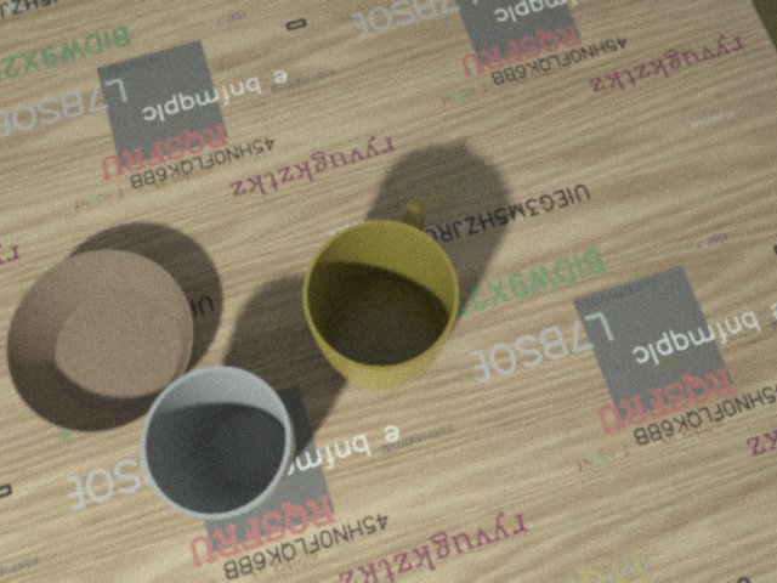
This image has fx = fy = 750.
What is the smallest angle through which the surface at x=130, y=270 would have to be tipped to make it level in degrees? 65 deg
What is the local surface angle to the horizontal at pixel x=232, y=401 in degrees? 80 deg
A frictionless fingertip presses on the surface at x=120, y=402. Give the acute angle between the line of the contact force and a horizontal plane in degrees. 90 deg
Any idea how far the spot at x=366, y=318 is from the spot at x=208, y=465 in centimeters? 13 centimeters
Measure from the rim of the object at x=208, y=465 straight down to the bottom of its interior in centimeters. 9 centimeters
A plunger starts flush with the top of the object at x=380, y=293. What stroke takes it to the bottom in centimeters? 9 centimeters
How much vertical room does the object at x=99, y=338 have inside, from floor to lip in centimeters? 3 centimeters
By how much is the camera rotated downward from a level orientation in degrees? 75 deg
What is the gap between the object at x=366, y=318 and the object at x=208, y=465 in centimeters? 3 centimeters
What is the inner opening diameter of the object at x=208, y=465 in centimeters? 7 centimeters
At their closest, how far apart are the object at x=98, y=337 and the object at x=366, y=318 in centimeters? 7 centimeters
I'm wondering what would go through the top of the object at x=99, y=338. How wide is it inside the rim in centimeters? 11 centimeters
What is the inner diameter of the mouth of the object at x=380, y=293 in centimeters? 8 centimeters
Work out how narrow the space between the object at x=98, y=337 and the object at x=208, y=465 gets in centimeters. 2 centimeters
